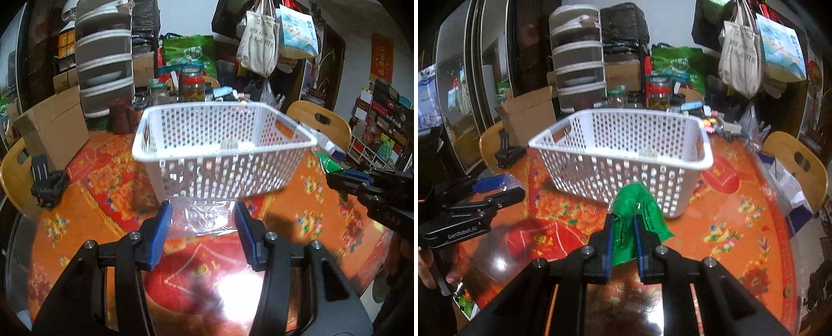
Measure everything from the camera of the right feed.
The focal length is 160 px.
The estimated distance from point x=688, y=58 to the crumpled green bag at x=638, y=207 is 1093 millimeters.
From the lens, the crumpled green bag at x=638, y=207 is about 131 millimeters away.
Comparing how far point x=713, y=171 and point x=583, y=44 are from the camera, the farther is point x=583, y=44.
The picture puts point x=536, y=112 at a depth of 513 millimeters.
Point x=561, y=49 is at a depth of 454 millimeters.
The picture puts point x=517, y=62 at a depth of 659 millimeters.
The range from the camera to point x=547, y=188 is 343 millimeters.
